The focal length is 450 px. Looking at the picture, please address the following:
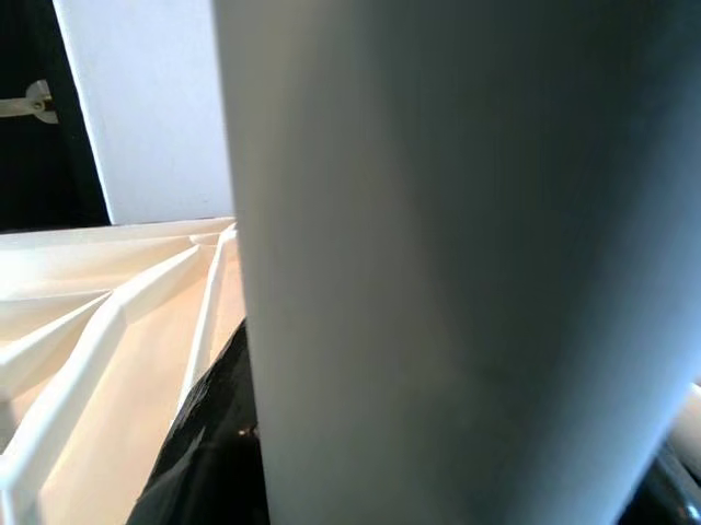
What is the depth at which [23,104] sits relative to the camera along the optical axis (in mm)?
685

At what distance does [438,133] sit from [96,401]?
28.0 centimetres

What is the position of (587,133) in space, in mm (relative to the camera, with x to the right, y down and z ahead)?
(28, -14, 52)

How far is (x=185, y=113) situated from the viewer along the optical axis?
0.618 metres

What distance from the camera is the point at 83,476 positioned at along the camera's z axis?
8.20 inches

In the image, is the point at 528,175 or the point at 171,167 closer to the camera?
the point at 528,175

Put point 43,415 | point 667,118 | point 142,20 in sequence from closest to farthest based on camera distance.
point 667,118
point 43,415
point 142,20

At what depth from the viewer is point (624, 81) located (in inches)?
1.92

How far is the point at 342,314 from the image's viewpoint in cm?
6.2

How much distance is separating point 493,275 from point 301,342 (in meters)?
0.028

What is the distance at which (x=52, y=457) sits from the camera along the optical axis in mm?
217

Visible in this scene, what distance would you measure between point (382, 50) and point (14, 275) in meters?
0.495

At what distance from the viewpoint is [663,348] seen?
0.189ft

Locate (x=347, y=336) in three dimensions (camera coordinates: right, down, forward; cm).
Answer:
(0.0, 1.1, 6.1)

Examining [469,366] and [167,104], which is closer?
[469,366]

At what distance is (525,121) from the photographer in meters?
0.053

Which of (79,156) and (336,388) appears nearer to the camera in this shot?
(336,388)

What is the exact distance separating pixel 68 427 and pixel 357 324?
0.248 meters

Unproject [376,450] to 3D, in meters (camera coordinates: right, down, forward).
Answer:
(0.003, 0.026, 0.060)

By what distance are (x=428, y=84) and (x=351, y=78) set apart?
0.023 m

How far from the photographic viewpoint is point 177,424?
2.62 inches

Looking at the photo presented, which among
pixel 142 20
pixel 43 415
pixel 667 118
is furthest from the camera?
pixel 142 20
